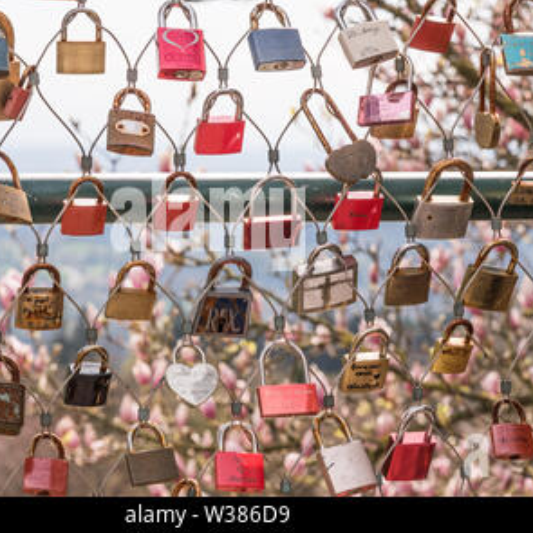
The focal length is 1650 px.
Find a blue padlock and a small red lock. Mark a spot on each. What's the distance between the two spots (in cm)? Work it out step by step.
Blue padlock: at (275, 42), depth ≈ 139.2 cm
Small red lock: at (239, 463), depth ≈ 141.3 cm
Offset across the image ≈ 35.9 cm
Depth offset = 141.3 − 139.2 = 2.1 cm
Total distance = √(offset across the image² + depth offset²) = √(35.9² + 2.1²) = 36.0 cm
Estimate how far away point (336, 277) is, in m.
1.432
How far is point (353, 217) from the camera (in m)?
1.460
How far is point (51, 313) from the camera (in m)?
1.407
